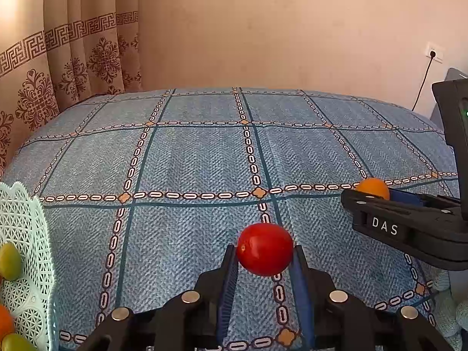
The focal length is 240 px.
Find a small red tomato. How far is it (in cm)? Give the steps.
Pixel: (264, 244)
Opposite edges: (237, 244), (292, 254)
Size in the image = √((292 − 237)² + (254 − 244)²) = 56 px
True size ≈ 2.7 cm
Distance = focal length × true size ÷ size in the image = 240 × 2.7 ÷ 56 = 11.6 cm
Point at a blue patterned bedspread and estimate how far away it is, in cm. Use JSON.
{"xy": [145, 182], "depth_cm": 20.2}
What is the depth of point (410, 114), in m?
0.433
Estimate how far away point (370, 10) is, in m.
0.759
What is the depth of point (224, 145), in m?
0.260
